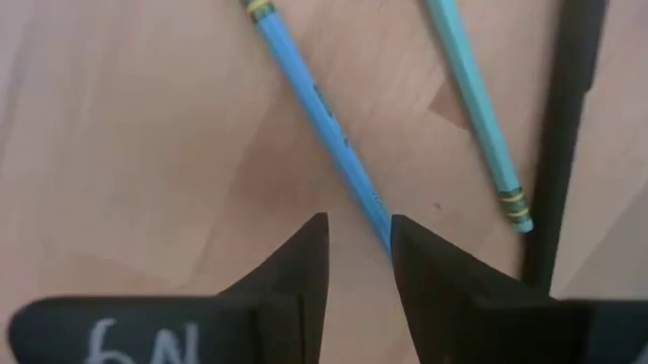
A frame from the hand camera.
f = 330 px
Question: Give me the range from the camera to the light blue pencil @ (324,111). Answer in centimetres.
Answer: Looks like 10.0 cm.

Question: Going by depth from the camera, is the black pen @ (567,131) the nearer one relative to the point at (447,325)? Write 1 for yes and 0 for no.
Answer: 0

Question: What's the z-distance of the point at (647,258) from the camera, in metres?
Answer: 0.139 m, roughly.

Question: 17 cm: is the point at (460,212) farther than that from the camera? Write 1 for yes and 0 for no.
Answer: 0

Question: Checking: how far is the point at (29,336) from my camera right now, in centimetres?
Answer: Roughly 3.4 cm from the viewpoint.

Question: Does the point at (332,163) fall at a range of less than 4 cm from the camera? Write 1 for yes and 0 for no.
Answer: 0

